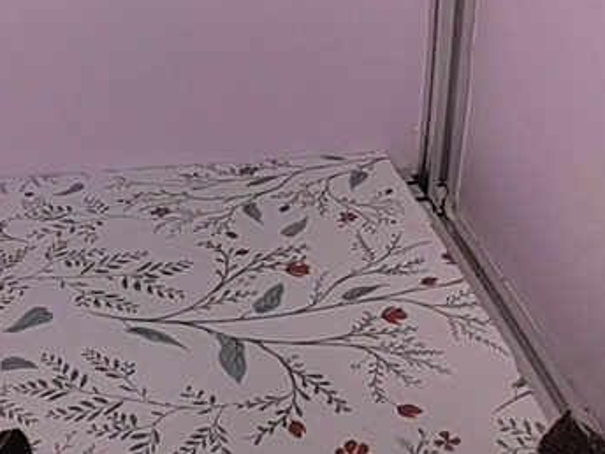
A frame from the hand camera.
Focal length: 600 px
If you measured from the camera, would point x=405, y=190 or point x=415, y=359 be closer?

point x=415, y=359

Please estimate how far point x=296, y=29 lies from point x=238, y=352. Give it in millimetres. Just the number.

273

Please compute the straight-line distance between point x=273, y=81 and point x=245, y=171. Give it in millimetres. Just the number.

80

